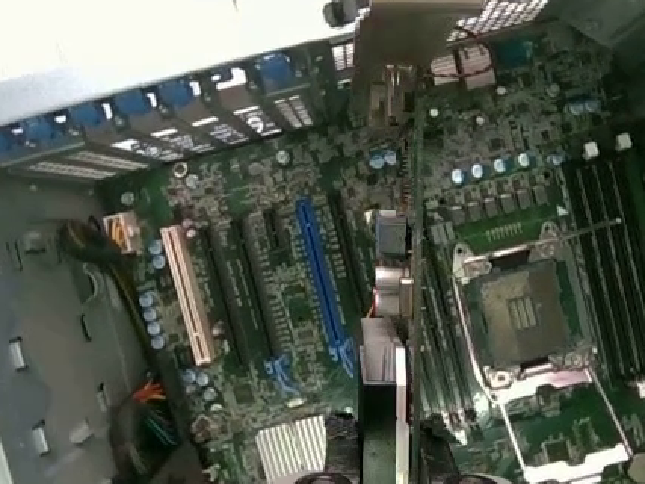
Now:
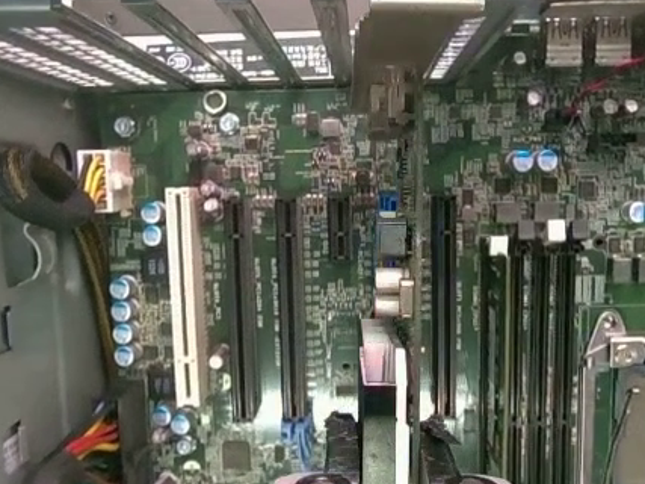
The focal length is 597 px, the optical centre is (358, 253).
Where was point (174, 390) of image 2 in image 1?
[193, 356]
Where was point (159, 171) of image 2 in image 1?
[154, 221]
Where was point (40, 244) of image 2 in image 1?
[93, 275]
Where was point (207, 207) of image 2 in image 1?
[189, 236]
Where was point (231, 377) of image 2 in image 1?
[228, 341]
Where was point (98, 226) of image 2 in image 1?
[125, 263]
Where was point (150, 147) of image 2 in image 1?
[146, 207]
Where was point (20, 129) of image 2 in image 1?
[68, 211]
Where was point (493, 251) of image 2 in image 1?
[368, 221]
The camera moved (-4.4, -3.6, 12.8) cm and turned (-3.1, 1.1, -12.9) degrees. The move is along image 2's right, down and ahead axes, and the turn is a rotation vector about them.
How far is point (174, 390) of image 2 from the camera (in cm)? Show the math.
In image 1: (193, 356)
Lens distortion: small
With the camera's turn undone = (193, 356) rotated by (3.1, -1.1, 12.9) degrees = (166, 283)
Shift in y = 283 - 390 = -107 px
Pixels from centre = 283 - 253 = 30 px
Depth = (focal length · move down - pixels from centre · move ahead) / shift = (597 · (-3.6) - 30 · 12.8) / (-107) = (-2149.2 - 384) / (-107) = -2533.2 / (-107) = 23.7 cm
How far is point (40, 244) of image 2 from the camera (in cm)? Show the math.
In image 1: (93, 275)
Lens distortion: small
With the camera's turn undone = (93, 275) rotated by (3.1, -1.1, 12.9) degrees = (84, 181)
Shift in y = 181 - 244 = -63 px
Pixels from centre = 181 - 253 = -72 px
Depth = (focal length · move down - pixels from centre · move ahead) / shift = (597 · (-3.6) - (-72) · 12.8) / (-63) = (-2149.2 - (-921.6)) / (-63) = -1227.6 / (-63) = 19.5 cm
